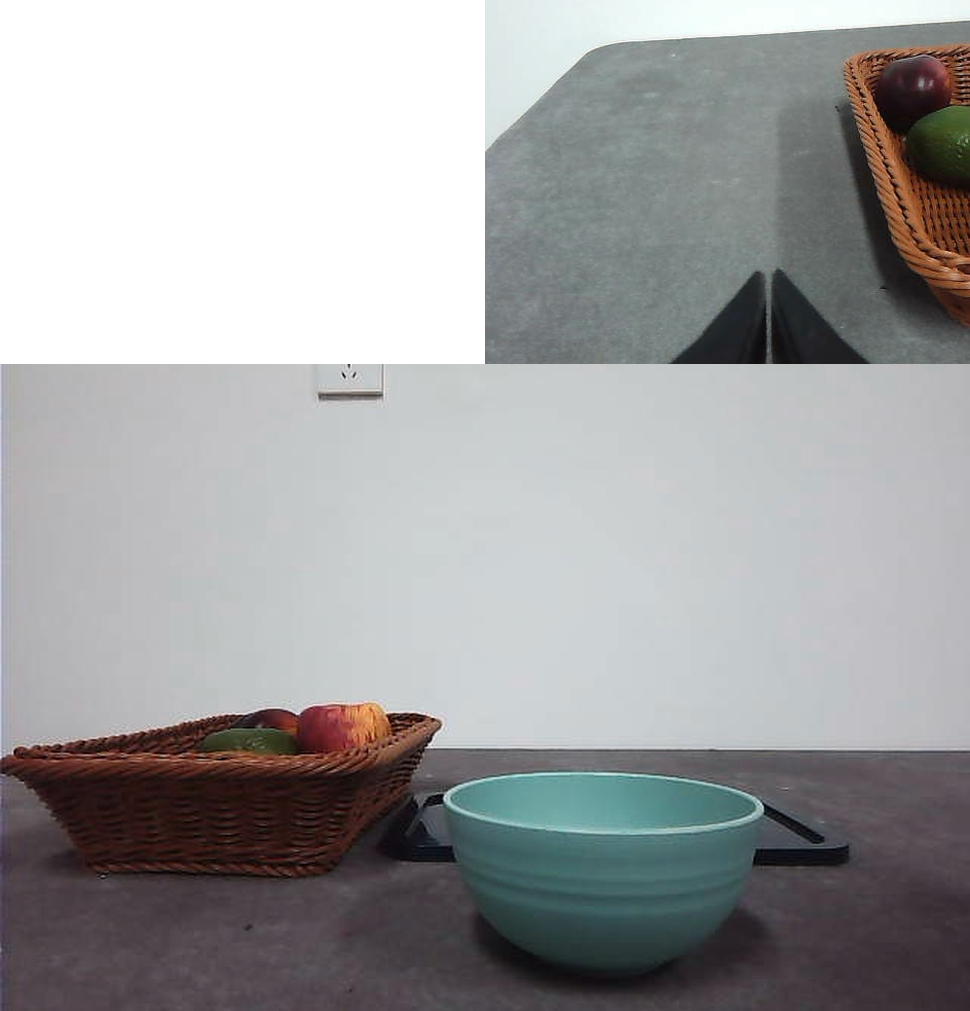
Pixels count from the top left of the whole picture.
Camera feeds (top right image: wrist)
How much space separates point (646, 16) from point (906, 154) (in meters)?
0.486

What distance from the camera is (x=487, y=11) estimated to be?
2.323ft

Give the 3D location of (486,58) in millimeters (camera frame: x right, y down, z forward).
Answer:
(-364, -189, 745)

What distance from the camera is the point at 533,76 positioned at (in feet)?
2.489

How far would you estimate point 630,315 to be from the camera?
0.273 m

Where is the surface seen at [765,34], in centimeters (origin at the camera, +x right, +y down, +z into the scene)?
(5.8, -22.4, 70.3)

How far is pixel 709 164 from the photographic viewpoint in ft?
1.319

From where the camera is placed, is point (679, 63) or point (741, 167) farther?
point (679, 63)

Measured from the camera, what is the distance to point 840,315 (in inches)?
9.97

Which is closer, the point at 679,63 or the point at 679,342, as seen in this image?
the point at 679,342

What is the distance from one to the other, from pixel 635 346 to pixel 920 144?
8.68 inches

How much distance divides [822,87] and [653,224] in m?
0.269

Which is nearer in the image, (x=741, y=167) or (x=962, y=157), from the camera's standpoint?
(x=962, y=157)

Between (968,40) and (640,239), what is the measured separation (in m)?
0.513

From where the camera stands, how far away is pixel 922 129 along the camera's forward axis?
0.311m

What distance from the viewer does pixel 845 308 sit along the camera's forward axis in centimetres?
25.7

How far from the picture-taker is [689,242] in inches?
12.54
